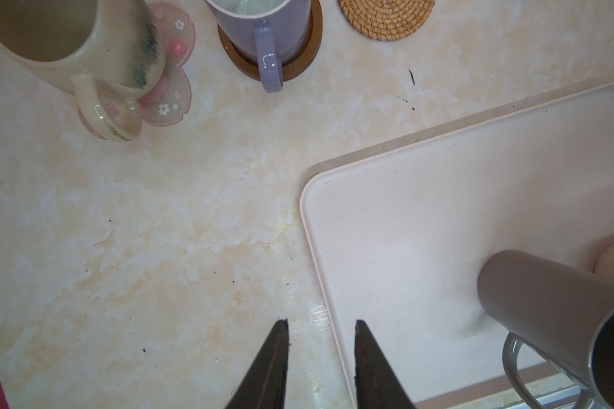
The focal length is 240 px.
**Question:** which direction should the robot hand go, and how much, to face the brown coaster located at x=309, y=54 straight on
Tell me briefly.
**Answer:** Move the gripper 0.8 centimetres to the left and 9.4 centimetres up.

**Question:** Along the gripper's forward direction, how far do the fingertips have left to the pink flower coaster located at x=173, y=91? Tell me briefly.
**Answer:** 22.2 centimetres in the pointing direction.

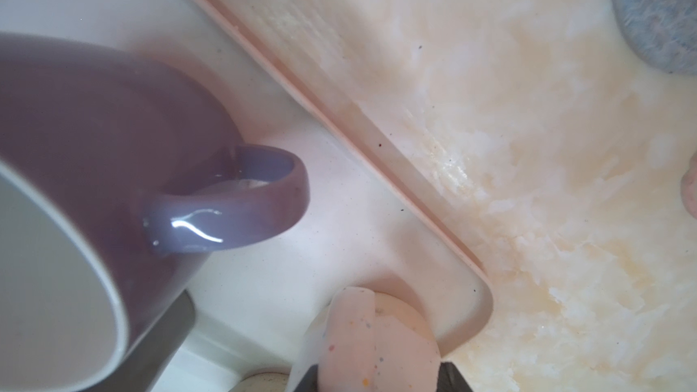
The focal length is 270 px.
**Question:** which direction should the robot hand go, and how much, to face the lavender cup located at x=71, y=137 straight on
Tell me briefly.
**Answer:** Move the gripper 6.6 centimetres to the left and 7.6 centimetres up.

